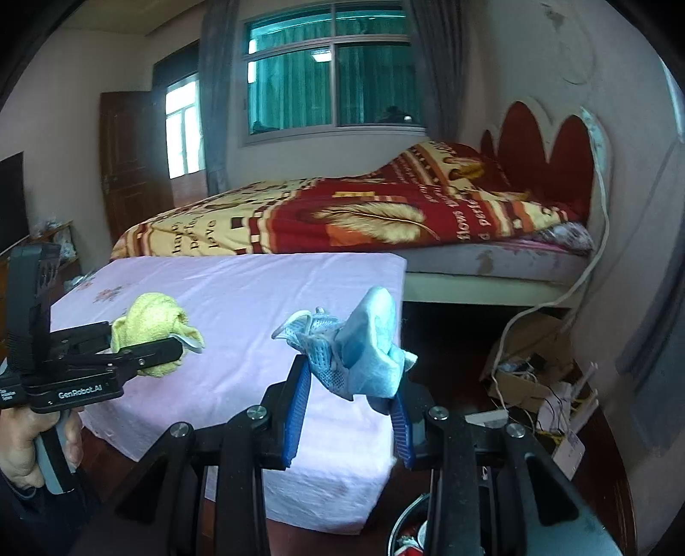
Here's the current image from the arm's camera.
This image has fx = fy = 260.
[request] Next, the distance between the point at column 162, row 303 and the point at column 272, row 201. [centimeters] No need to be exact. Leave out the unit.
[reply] 87
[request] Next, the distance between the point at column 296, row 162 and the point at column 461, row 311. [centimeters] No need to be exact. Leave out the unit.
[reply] 175
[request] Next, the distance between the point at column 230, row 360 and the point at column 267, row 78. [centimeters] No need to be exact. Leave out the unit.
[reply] 253
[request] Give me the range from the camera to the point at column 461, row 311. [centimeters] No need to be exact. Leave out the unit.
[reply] 109
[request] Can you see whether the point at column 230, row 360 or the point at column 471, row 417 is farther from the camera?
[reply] point at column 471, row 417
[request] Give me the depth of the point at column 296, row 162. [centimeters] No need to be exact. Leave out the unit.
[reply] 198
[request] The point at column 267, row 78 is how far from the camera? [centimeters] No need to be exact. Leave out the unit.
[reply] 170
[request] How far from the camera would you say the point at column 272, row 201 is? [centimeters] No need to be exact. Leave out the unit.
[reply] 95
